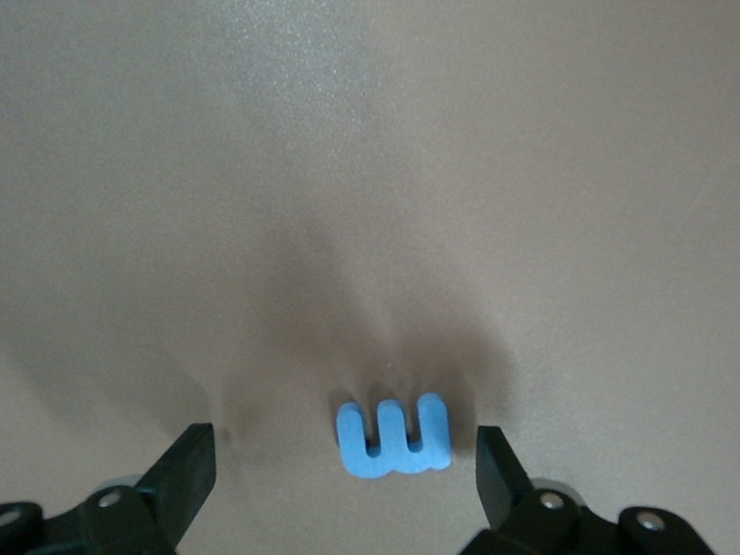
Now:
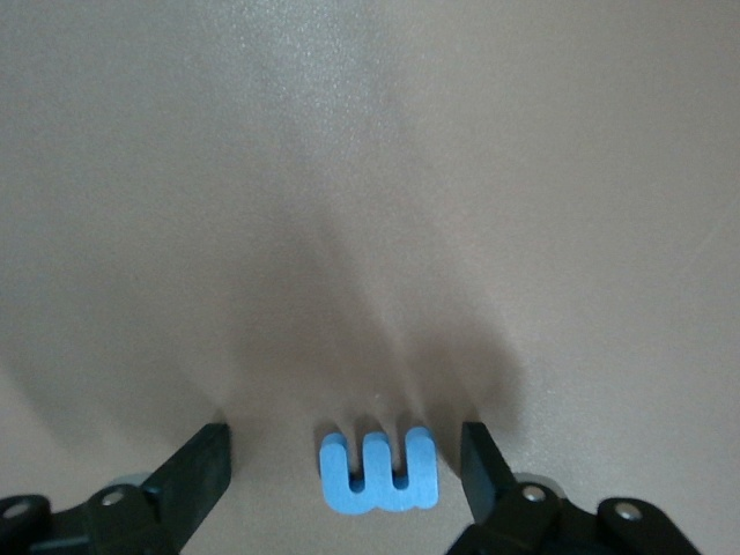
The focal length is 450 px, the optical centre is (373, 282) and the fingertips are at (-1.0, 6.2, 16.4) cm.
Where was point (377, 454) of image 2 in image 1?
[391, 420]
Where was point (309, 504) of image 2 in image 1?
[328, 472]
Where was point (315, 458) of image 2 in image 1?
[332, 427]
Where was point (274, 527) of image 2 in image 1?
[296, 496]
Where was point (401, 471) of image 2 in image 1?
[415, 434]
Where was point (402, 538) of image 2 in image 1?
[419, 500]
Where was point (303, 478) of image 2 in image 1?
[322, 446]
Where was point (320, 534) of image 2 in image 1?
[341, 500]
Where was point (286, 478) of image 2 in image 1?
[305, 447]
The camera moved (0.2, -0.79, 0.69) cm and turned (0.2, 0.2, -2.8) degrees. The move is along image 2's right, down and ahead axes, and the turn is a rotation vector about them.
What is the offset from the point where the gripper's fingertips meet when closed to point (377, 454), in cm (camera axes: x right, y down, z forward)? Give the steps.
Match in image 1: (391, 420)
Lens distortion: small
Corrected for the turn = (391, 420) rotated by (-0.2, -0.2, 2.8) degrees = (383, 422)
Shift in y = 422 − 454 = -32 px
Pixels from centre = 422 − 282 = 140 px
Depth = (focal length × move down − pixels from centre × move ahead) / shift = (450 × (-0.79) − 140 × 0.69) / (-32) = (-355.5 − 96.6) / (-32) = -452.1 / (-32) = 14.1 cm
Right of the camera = (x − centre x) × depth / focal length = (377 − 373) × 14.1 / 450 = 0.1 cm
Down from the camera = (y − centre y) × depth / focal length = (454 − 282) × 14.1 / 450 = 5.4 cm
Offset = (right, down, depth) − fingertips = (0.1, 5.4, 14.1) − (-1.0, 6.2, 16.4) = (1.1, -0.8, -2.3) cm
If I closed now, would that point be between the fingertips? yes
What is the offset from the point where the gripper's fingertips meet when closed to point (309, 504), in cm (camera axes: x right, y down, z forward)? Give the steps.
Match in image 1: (328, 472)
Lens distortion: small
Corrected for the turn = (328, 472) rotated by (-0.2, -0.2, 2.8) degrees = (317, 471)
Shift in y = 471 − 504 = -33 px
Pixels from centre = 471 − 282 = 189 px
Depth = (focal length × move down − pixels from centre × move ahead) / shift = (450 × (-0.79) − 189 × 0.69) / (-33) = (-355.5 − 130.41) / (-33) = -485.91 / (-33) = 14.7 cm
Right of the camera = (x − centre x) × depth / focal length = (309 − 373) × 14.7 / 450 = -2.1 cm
Down from the camera = (y − centre y) × depth / focal length = (504 − 282) × 14.7 / 450 = 7.3 cm
Offset = (right, down, depth) − fingertips = (-2.1, 7.3, 14.7) − (-1.0, 6.2, 16.4) = (-1.1, 1.1, -1.7) cm
If I closed now, would that point be between the fingertips? yes
